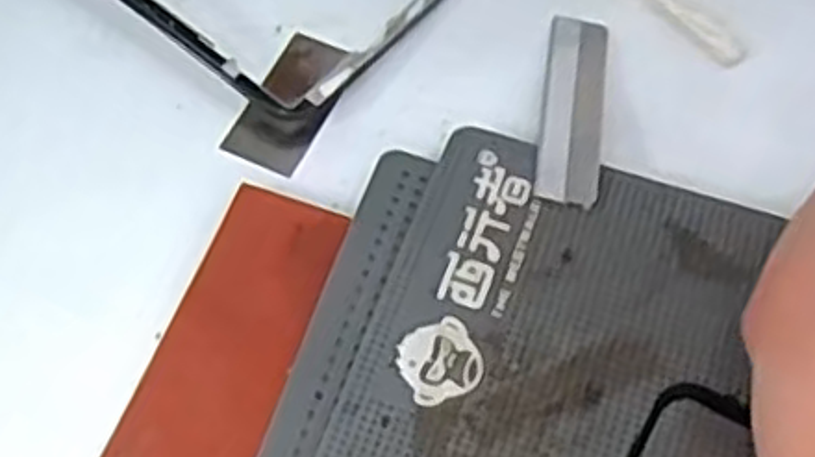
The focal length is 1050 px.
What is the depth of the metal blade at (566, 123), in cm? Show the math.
Edge pixels: (580, 19), (564, 205)
Real span ≈ 4.2 cm
Span in pixels = √((580 − 564)² + (205 − 19)²) = 187 px
Distance = focal length × real span / span in pixels = 1050 × 4.2 / 187 = 23.6 cm
